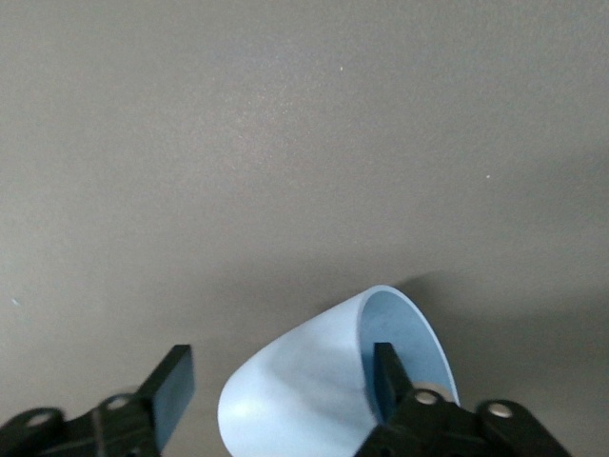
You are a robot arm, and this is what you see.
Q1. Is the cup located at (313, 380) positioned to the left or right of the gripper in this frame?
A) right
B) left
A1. A

